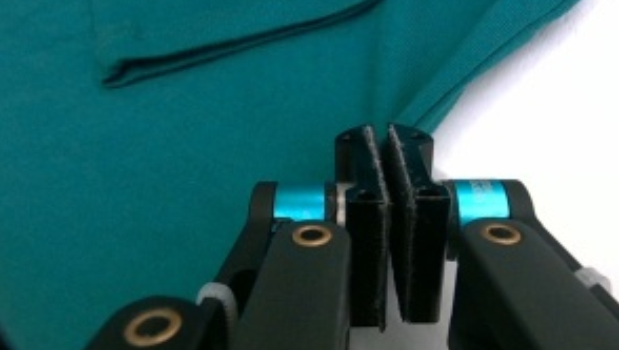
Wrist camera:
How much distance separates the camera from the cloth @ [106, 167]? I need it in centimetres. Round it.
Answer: 18 centimetres from the camera.
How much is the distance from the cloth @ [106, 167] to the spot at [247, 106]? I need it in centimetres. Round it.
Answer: It comes to 6 centimetres.
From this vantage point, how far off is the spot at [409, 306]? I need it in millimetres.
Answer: Roughly 89 millimetres.
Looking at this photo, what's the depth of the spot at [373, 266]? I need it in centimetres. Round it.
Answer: Around 9 centimetres.
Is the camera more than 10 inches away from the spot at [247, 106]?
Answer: no
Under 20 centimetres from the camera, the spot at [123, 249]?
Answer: yes
